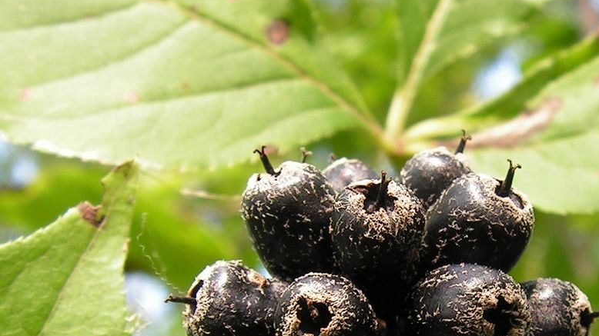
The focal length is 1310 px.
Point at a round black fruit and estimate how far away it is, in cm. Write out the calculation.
Position in the image: (379, 237)
Edges: (371, 181), (387, 307)
Size in the image = sqrt((387 - 371)^2 + (307 - 181)^2) = 127 px
Physical size ≈ 1.2 cm
Depth = focal length * physical size / size in the image = 1310 * 1.2 / 127 = 12.4 cm
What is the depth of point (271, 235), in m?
0.131
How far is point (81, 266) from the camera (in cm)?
13.4
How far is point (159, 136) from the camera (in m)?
0.163
